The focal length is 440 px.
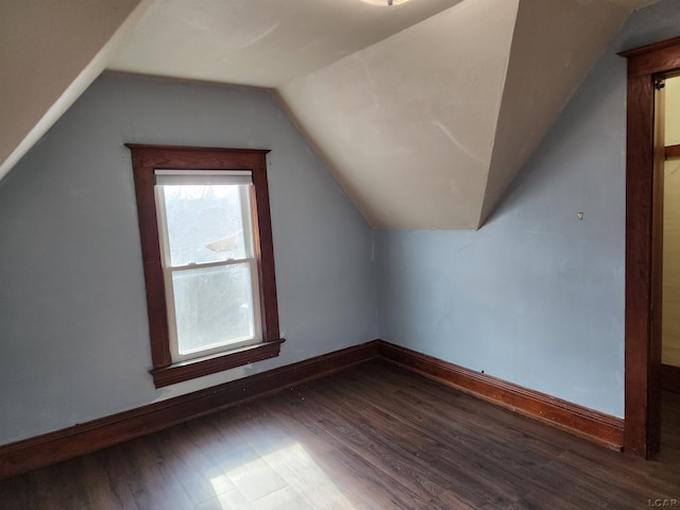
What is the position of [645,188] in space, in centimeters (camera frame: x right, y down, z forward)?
(151, -33, 216)

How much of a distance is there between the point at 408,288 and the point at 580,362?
145 centimetres

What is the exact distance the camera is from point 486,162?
8.19 feet

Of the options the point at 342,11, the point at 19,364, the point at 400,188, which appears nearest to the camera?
the point at 342,11

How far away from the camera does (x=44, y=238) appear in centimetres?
249

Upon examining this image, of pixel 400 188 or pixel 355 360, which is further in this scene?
pixel 355 360

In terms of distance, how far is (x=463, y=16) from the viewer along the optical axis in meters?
1.91

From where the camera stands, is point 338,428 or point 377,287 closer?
point 338,428

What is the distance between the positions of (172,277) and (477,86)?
2.21m

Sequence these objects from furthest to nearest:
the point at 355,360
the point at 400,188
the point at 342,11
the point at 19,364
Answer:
the point at 355,360 > the point at 400,188 > the point at 19,364 > the point at 342,11

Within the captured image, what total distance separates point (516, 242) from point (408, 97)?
116 cm

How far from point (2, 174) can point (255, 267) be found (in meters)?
1.61

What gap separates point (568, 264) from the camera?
2.54 metres

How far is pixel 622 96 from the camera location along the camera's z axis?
2.21m

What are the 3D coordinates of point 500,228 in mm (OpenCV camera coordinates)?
(1067, -173, 2898)

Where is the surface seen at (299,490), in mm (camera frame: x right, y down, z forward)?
(-207, 1193, 2217)

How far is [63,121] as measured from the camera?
8.28ft

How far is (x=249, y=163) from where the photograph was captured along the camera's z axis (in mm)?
3160

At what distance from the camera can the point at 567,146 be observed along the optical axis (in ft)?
8.05

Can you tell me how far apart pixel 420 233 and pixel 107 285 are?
7.39 feet

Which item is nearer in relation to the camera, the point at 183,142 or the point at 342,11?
the point at 342,11

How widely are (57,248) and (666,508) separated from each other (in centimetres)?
333

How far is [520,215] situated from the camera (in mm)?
2760
